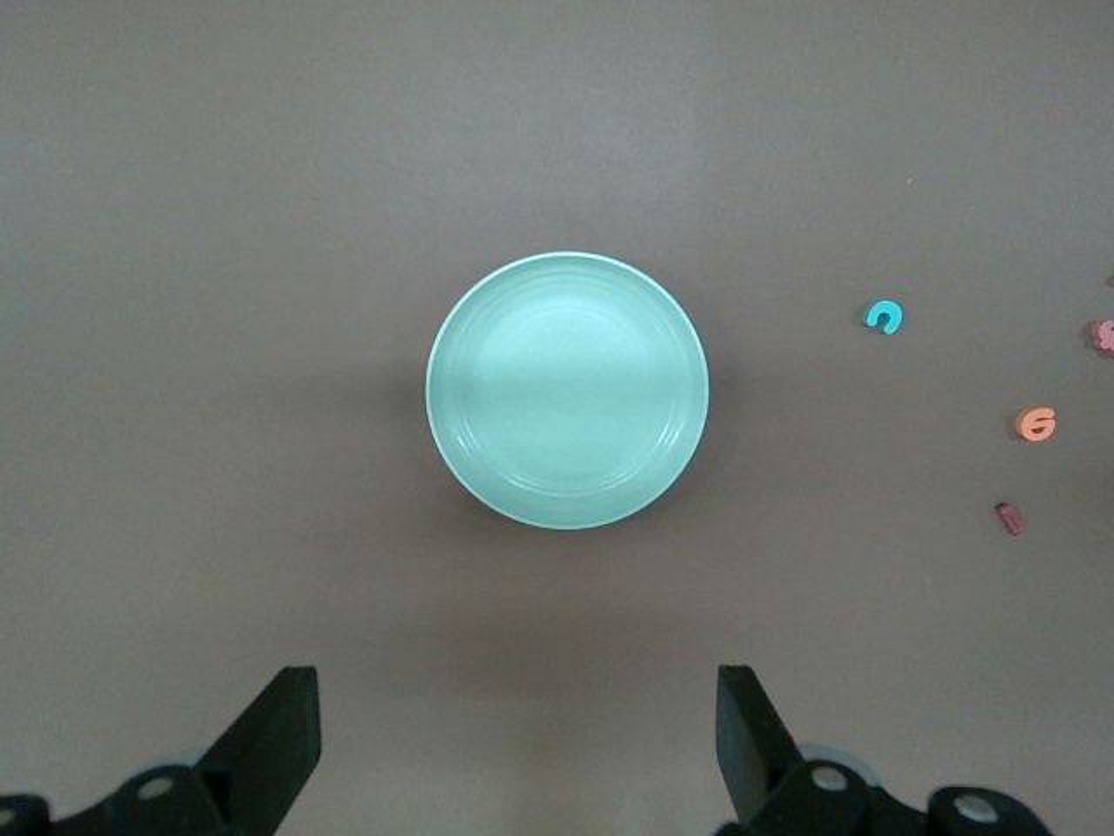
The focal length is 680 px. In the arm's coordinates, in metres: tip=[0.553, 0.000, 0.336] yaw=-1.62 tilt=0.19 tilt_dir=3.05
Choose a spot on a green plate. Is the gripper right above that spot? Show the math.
Green plate: pixel (566, 375)
Going straight down, the gripper lands at: (550, 381)
Offset right in the image: about 0.012 m
Offset up in the image: about 0.005 m
Image right, in the arm's axes = (cos(yaw), sin(yaw)) = (cos(-1.62), sin(-1.62)) = (-0.049, -0.999)
Image up, in the arm's axes = (-sin(yaw), cos(yaw)) = (0.999, -0.049)
Move = offset right * image right + offset up * image up = 0.012 * (-0.049, -0.999) + 0.005 * (0.999, -0.049) = (0.004, -0.012) m
Target = tip + move = (0.553, 0.000) + (0.004, -0.012) = (0.557, -0.012) m
Length of the move = sqrt(0.004^2 + (-0.012)^2) = 0.013 m
Lined up (within 0.02 m)? 0.013 < 0.02, so yes
